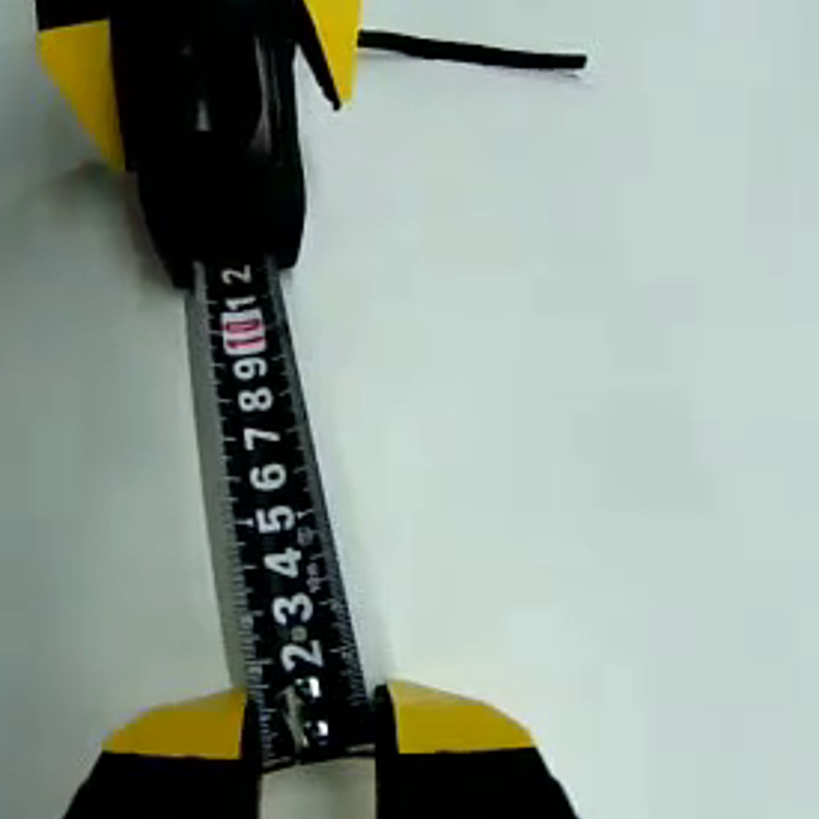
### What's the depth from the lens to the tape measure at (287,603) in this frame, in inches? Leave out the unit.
5.0

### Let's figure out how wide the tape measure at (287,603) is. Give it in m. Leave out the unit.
0.024

